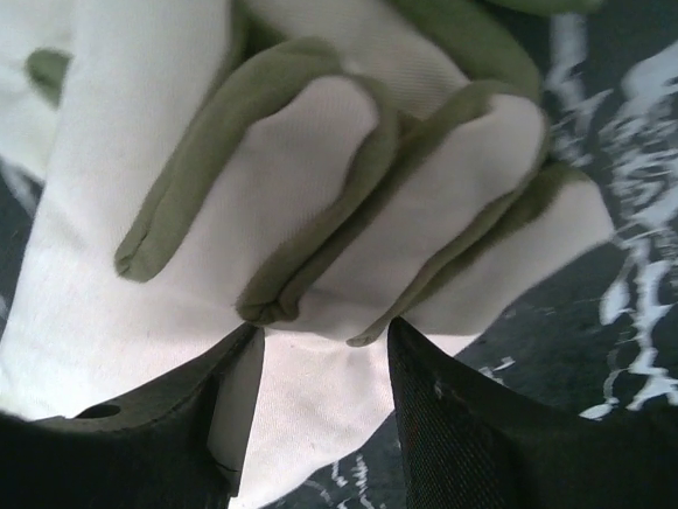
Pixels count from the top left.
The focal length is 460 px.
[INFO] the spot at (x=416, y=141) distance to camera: 11 centimeters
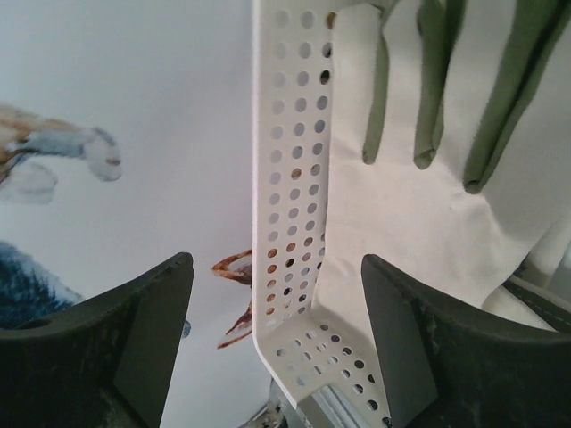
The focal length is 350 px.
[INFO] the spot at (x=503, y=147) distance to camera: 14 centimeters
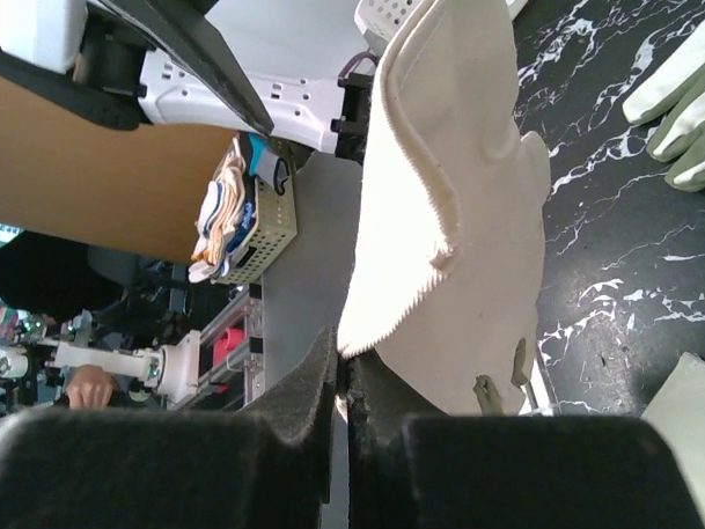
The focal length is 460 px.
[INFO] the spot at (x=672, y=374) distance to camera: 30 centimeters
